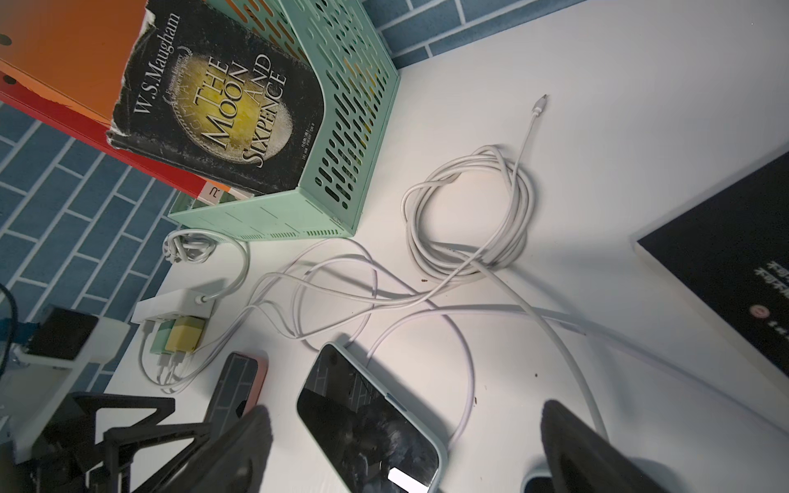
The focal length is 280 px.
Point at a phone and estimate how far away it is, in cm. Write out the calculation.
Pixel: (384, 452)
Endpoints: (333, 466), (396, 400)
Apparent span = √((396 - 333)² + (466 - 400)²) = 91 px
Actual span ≈ 7.3 cm
Distance = focal length · actual span / apparent span = 280 · 7.3 / 91 = 22.5 cm
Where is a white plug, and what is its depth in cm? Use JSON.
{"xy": [165, 307], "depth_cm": 40.0}
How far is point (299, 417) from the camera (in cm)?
25.9
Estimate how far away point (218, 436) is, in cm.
30.2
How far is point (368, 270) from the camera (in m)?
0.31
